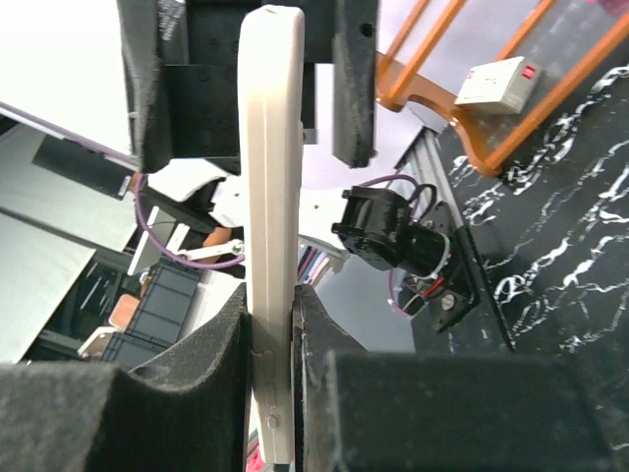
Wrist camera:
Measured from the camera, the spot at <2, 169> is 3018mm away.
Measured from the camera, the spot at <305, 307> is 113mm away.
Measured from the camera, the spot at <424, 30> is 565mm away.
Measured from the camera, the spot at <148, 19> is 192mm away.
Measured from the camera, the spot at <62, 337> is 2563mm away.
